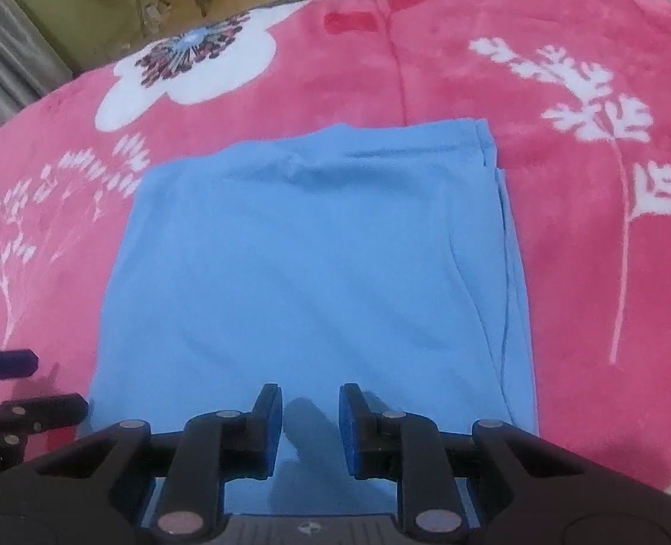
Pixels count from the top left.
What's the z-distance of point (x=213, y=79) from the camera, in centimeters? Leave out the unit.
33.7
Need the farther of point (x=665, y=195) and point (x=533, y=99) from the camera.
point (x=533, y=99)
How far back from the lens is point (x=434, y=256), in centimeters? Leave out the unit.
18.6
What's the spatial distance between point (x=665, y=195) and point (x=199, y=103), in centimeters? Leave out the unit.
33.1
